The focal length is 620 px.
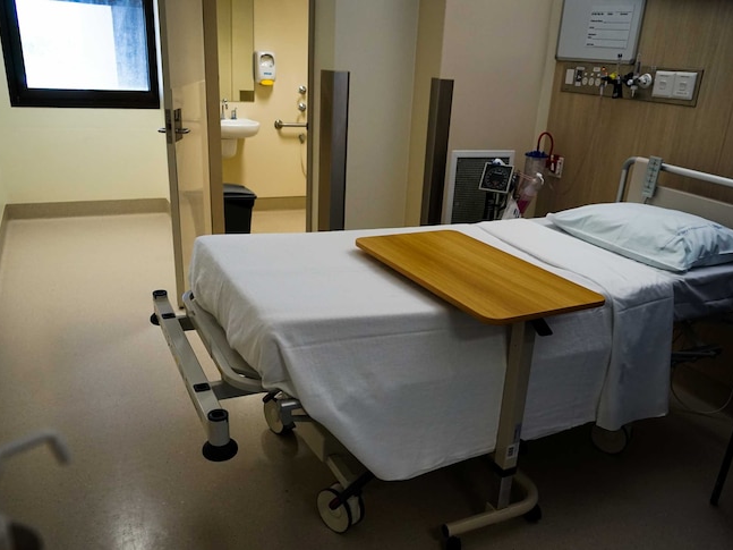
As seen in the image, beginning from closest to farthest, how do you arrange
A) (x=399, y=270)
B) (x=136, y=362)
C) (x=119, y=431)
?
(x=399, y=270) → (x=119, y=431) → (x=136, y=362)

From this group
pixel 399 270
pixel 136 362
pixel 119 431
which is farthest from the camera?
pixel 136 362

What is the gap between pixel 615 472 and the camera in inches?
89.4

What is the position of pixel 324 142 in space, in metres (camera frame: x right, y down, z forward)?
(-0.22, -0.71, 3.30)

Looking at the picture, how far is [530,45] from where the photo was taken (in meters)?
3.24

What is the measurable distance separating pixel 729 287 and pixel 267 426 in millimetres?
1816

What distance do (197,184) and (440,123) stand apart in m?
1.37

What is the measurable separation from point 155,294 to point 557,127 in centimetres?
229

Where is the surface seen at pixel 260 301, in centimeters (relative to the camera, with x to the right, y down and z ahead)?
(-28, 7, 165)

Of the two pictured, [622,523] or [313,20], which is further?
[313,20]

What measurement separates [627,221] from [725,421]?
107cm

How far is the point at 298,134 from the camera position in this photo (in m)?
5.36

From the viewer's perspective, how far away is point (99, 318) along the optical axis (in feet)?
11.0

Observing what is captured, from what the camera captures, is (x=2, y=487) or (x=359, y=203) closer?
(x=2, y=487)

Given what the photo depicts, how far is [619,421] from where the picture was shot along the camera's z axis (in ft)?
6.60

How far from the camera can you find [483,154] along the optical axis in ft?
10.8

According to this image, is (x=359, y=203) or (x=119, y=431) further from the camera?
(x=359, y=203)

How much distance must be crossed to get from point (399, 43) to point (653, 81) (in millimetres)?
1279

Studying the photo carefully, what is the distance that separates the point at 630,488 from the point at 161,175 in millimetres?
4362

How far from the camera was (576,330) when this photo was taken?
6.10ft

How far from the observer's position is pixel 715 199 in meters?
2.60

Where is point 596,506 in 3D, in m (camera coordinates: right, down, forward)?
(0.79, 0.79, 2.09)

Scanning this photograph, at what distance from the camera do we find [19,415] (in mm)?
2491
